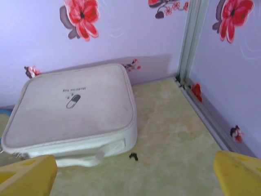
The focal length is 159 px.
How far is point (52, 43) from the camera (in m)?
0.380
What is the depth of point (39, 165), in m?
0.079
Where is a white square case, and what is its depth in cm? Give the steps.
Position in the image: (74, 110)
Edges: (5, 128), (136, 109)
Apparent size = sqrt((136 - 5)**2 + (128 - 109)**2) = 132 px
Actual size ~ 25.4 cm
Depth = focal length * actual size / apparent size = 159 * 25.4 / 132 = 30.6 cm
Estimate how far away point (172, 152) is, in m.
0.343
